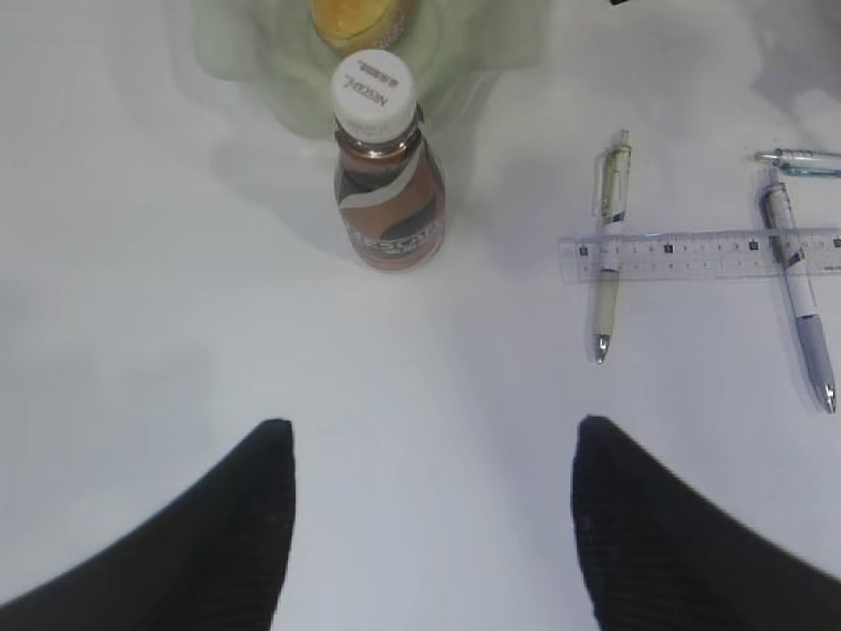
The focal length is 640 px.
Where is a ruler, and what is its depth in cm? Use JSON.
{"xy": [731, 253], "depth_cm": 39.2}
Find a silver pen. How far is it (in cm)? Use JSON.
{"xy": [778, 213], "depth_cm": 39.3}
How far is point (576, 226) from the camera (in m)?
0.400
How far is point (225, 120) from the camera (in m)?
0.424
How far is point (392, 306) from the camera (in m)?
0.389
